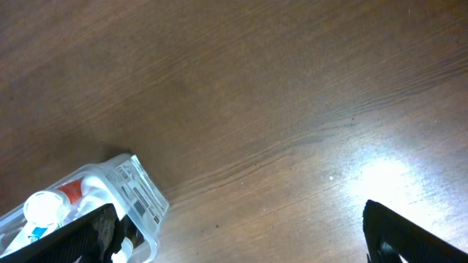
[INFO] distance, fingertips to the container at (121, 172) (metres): 0.23
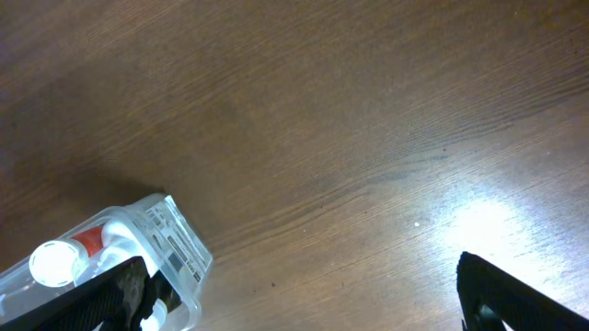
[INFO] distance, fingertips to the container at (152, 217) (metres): 0.23
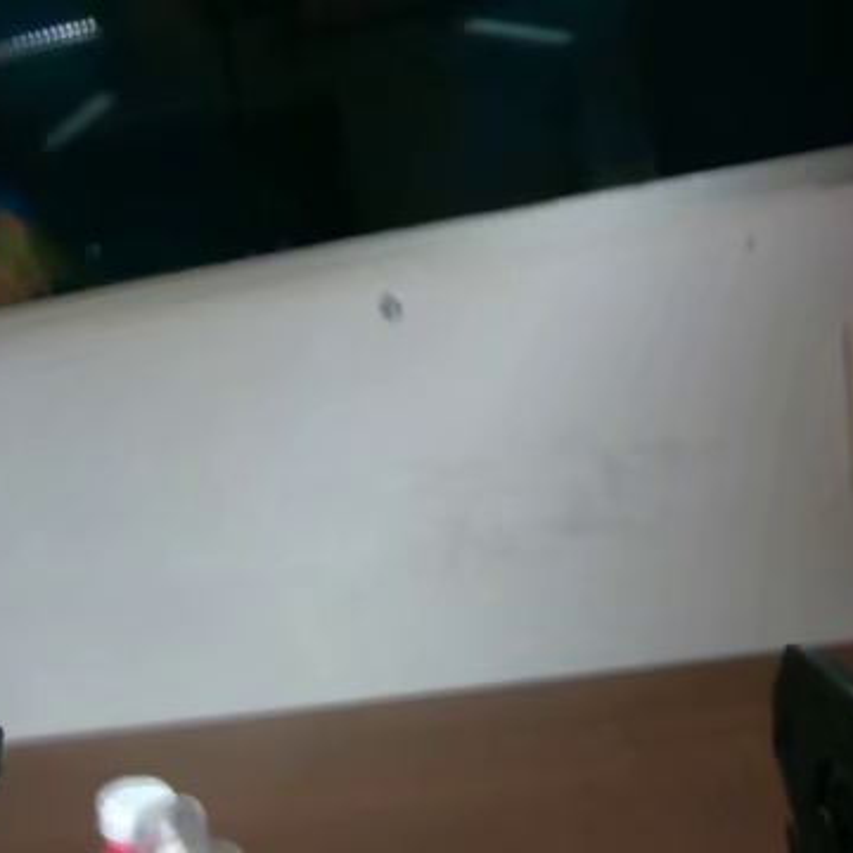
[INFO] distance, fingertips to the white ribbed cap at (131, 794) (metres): 0.29
